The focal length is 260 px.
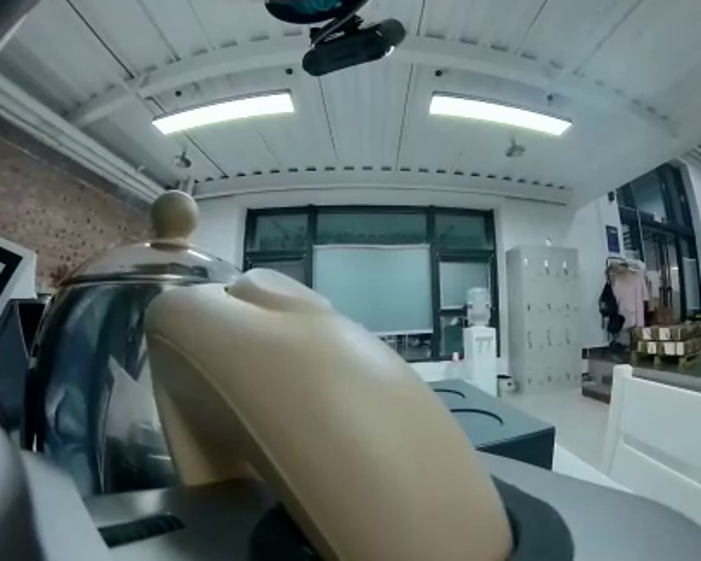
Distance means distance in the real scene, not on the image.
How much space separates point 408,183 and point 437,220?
2.327 ft

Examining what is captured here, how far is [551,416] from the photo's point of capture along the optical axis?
1.673m

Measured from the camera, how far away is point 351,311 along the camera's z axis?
3.531 meters

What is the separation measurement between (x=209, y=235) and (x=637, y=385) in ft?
13.704

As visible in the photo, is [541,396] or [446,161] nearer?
[541,396]

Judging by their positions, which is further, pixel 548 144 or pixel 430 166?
pixel 430 166

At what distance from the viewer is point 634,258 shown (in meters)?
3.013

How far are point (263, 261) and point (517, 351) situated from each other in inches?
139.33

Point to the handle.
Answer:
(332, 435)

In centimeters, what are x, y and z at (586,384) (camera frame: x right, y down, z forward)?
(274.0, 118.5, 211.9)

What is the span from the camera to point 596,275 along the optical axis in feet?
9.369

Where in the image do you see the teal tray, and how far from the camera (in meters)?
[492, 418], 0.215 meters

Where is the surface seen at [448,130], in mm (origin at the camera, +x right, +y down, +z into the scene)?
(926, -1591, 2442)

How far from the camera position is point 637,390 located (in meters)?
0.230

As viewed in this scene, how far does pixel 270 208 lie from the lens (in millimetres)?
3861

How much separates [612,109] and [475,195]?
2.028m

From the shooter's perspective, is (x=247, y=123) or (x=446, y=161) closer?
(x=247, y=123)

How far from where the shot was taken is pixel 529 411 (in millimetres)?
1869

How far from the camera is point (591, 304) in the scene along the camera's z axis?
2.784m
